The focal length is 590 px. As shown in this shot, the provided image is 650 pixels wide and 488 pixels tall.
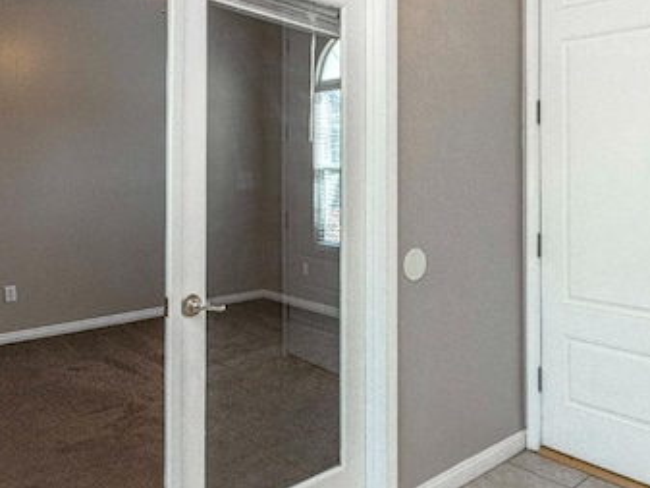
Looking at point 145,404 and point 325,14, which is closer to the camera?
point 325,14

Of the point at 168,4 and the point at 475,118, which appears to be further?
the point at 475,118

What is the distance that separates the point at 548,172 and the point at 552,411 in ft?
3.82

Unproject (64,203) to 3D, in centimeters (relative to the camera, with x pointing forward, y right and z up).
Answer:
(524, -218, 37)

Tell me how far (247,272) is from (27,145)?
367 cm

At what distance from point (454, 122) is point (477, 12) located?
0.55 metres

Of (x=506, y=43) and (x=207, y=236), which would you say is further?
(x=506, y=43)

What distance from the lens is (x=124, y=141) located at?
552 centimetres

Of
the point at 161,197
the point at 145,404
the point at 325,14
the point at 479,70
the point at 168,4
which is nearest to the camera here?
the point at 168,4

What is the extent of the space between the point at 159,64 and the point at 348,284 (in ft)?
13.3

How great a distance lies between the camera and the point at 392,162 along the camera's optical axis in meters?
2.26

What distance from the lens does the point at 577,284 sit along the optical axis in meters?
2.66

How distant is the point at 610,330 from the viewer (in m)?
2.56

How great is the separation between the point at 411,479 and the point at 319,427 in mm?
490

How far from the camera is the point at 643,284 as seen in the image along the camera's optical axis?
2422 mm

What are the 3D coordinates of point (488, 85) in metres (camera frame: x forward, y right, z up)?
(2.63, 0.78, 0.74)

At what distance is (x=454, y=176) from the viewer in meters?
2.52

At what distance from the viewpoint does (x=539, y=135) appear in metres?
2.73

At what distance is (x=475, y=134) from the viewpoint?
2.59 meters

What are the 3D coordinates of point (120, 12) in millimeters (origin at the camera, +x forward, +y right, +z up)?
(5352, -1826, 2112)

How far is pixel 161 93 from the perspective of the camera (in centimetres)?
574

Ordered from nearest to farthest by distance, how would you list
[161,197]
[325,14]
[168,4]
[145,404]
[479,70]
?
[168,4]
[325,14]
[479,70]
[145,404]
[161,197]

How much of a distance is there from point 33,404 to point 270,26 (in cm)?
285
